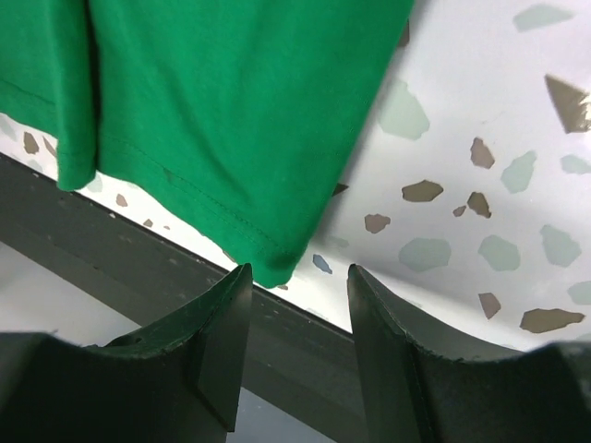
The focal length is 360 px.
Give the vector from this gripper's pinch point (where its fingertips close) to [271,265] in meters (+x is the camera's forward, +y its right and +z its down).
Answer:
(0.018, -0.013, 0.000)

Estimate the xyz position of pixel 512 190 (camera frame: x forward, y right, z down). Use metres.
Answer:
(0.112, 0.065, -0.011)

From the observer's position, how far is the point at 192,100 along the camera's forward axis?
0.144m

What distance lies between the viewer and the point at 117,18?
136 millimetres

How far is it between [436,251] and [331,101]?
6.8 cm

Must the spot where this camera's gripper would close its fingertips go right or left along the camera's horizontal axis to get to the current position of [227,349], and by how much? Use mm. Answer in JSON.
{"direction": "left", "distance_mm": 19}

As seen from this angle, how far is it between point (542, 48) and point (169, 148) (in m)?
0.139

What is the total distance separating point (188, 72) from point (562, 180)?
131 mm

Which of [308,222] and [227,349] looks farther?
[308,222]

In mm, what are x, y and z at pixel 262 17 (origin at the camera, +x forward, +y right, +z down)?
(112, -12, -65)

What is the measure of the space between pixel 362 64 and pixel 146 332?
3.64 inches

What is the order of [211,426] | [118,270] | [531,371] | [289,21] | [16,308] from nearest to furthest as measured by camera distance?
[531,371]
[211,426]
[289,21]
[118,270]
[16,308]

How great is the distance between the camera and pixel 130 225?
0.221 m

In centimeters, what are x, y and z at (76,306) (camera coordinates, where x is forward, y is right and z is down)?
(34.1, -21.5, 7.6)

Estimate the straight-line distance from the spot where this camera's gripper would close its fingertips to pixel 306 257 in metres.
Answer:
0.022

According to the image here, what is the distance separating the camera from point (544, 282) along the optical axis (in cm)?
12.5

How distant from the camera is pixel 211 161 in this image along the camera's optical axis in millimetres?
155

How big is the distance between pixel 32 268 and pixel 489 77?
1.285 ft

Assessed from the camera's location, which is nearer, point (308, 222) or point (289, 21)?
point (289, 21)

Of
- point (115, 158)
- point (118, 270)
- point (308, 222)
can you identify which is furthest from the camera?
point (118, 270)

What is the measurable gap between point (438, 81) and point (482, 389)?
0.087m

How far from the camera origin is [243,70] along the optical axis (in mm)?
125

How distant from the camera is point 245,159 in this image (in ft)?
0.480

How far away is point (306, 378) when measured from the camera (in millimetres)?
227

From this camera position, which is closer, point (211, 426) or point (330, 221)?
point (211, 426)

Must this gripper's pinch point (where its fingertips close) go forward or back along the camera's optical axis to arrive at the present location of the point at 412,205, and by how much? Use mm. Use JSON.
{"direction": "back", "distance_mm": 19}

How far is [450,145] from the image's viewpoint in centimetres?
11.3
